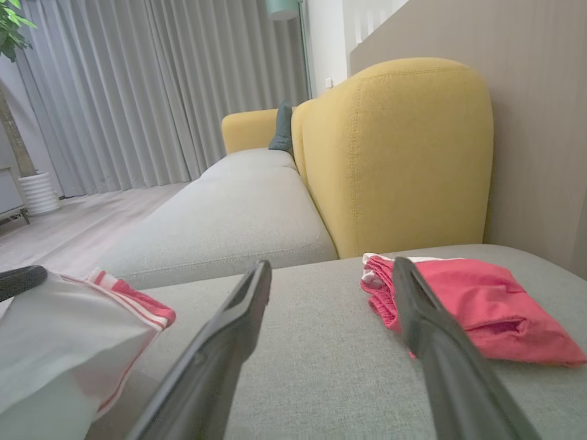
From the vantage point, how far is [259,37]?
3.475 m

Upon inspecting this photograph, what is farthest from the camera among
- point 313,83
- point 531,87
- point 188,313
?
point 313,83

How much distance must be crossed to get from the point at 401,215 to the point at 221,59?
140.60 inches

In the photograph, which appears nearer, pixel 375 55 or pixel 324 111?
pixel 324 111

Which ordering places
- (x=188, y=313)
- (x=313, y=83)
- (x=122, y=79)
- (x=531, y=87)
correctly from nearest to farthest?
1. (x=188, y=313)
2. (x=531, y=87)
3. (x=313, y=83)
4. (x=122, y=79)

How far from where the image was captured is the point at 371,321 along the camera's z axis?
0.308 meters

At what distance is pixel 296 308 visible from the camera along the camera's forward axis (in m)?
0.351

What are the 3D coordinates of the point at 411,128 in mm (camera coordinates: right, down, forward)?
(208, -163, 526)

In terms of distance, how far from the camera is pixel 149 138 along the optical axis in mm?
3706

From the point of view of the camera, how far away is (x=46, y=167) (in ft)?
11.877

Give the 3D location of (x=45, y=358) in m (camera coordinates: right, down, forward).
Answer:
(-0.137, 0.077, 0.171)

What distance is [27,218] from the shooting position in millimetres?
2856

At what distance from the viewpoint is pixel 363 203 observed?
0.577 metres

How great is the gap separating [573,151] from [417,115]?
0.803ft

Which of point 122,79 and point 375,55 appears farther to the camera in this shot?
point 122,79

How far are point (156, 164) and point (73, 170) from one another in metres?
0.956

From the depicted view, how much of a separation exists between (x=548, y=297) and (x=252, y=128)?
107.00 inches

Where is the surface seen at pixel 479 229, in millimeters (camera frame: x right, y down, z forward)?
(393, 19, 596)

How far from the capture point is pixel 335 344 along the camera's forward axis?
283mm

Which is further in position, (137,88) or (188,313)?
(137,88)

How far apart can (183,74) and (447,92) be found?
363.5 centimetres

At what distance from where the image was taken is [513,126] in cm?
52.8

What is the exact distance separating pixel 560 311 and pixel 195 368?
15.00 inches
